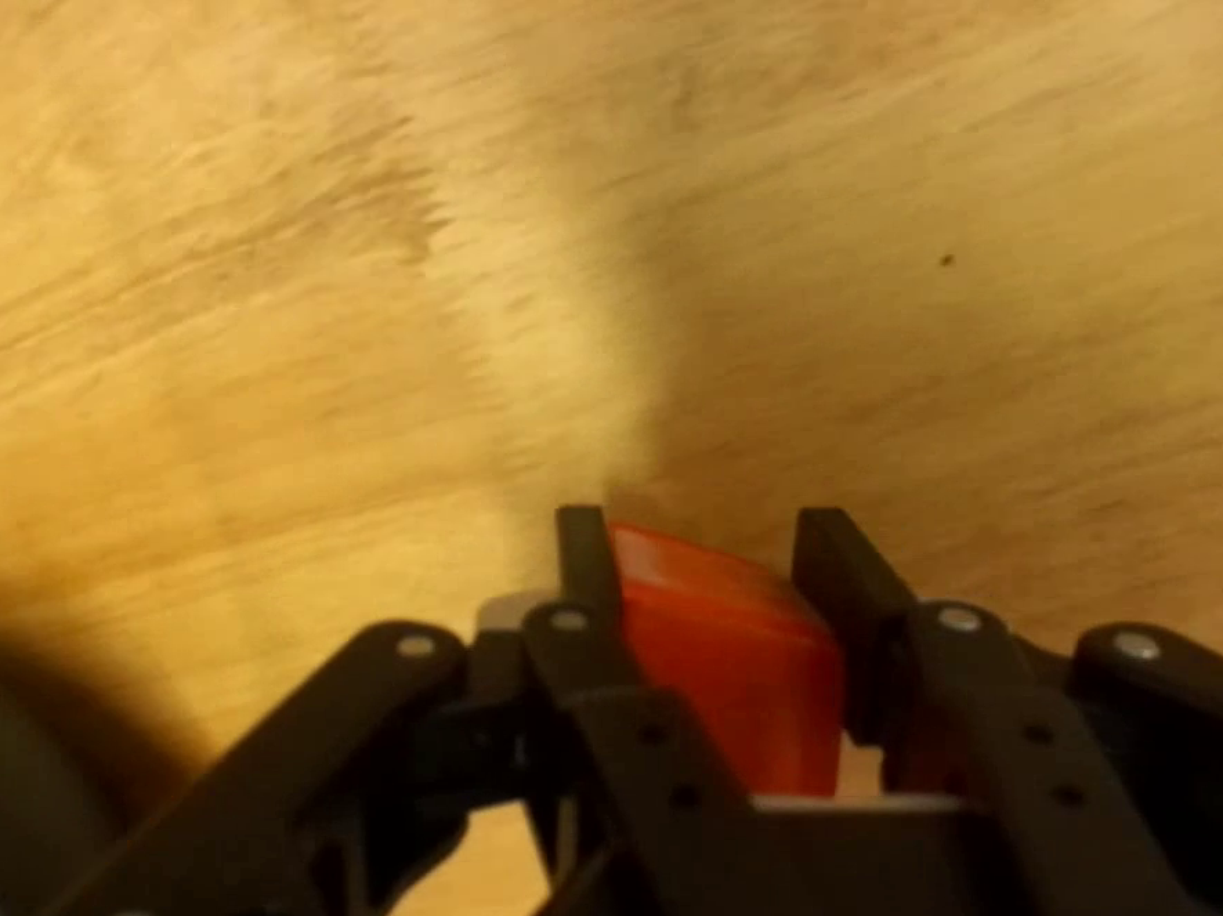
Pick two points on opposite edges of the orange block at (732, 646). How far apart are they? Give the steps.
Physical size ≈ 5.2 cm
Edge pixels: (626, 525), (838, 766)
Size in the image = √((838 − 626)² + (766 − 525)²) = 321 px
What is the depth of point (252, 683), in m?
0.223
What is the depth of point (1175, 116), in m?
0.157
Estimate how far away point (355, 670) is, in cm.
11.3
